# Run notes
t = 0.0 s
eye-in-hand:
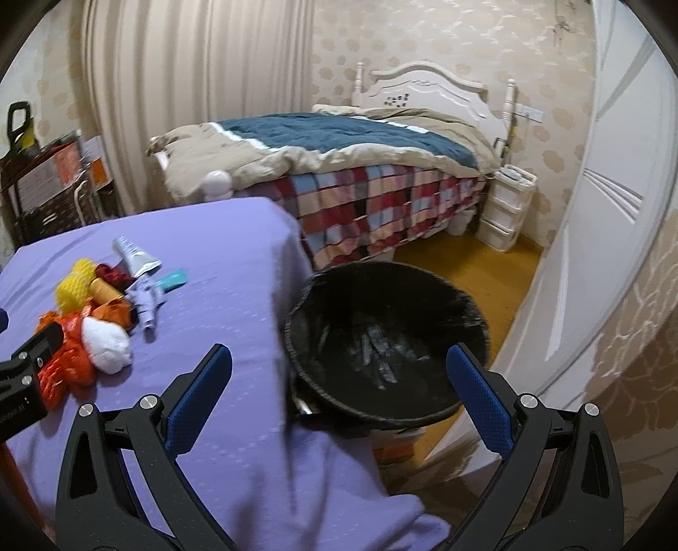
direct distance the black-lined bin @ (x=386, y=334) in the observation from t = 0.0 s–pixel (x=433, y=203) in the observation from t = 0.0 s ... 34.6 inches.
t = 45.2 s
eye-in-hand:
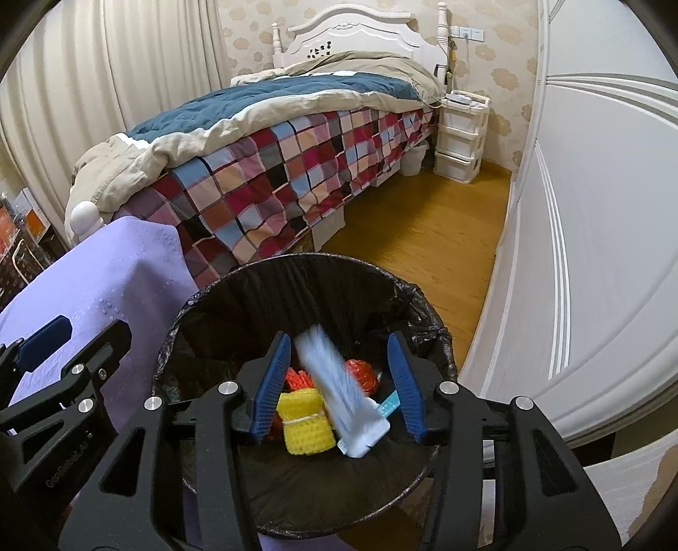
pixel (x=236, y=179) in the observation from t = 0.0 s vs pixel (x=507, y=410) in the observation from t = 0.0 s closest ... Pixel (x=507, y=410) in the observation from t = 0.0 s.
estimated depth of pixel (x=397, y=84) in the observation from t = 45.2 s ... 36.5 inches.
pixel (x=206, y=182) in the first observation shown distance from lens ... 16.9 inches.
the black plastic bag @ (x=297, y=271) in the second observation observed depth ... 11.2 inches.
